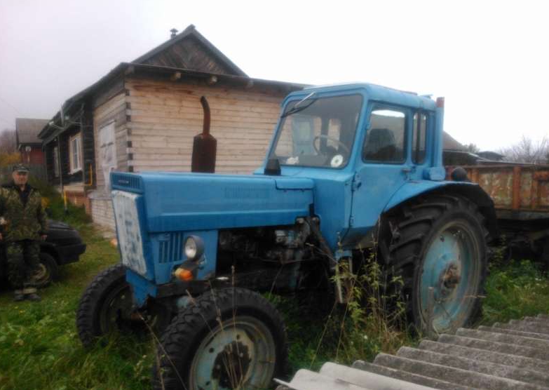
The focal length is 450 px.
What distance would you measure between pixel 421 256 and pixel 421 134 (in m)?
1.17

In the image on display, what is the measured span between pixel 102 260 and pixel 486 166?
662 centimetres

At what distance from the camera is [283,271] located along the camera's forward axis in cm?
355

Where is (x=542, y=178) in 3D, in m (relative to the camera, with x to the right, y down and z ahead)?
(3.64, -0.22, 6.15)

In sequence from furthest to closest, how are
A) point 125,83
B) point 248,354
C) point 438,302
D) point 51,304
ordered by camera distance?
point 125,83
point 51,304
point 438,302
point 248,354

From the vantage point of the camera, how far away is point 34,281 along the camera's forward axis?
608 cm

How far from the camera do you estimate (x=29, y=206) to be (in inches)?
237

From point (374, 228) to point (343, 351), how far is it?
1015mm

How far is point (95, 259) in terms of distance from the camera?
8105mm

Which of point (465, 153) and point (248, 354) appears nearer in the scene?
point (248, 354)

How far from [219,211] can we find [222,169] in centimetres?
812

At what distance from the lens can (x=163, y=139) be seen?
1033 cm

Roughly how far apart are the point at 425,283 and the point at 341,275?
3.64ft

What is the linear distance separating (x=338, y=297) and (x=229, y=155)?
814 centimetres

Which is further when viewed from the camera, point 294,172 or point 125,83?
point 125,83

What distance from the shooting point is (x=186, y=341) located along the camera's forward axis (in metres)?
2.59

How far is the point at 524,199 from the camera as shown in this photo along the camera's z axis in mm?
6380

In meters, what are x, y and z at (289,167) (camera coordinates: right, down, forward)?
(0.13, -0.25, 4.01)

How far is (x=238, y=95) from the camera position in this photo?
11.2 meters

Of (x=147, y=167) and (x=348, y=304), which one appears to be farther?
(x=147, y=167)

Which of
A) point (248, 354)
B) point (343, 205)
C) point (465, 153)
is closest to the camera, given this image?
point (248, 354)

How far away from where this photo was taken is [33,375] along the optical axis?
3.16m

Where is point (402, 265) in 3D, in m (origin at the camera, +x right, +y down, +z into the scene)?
(1.04, 0.57, 3.67)
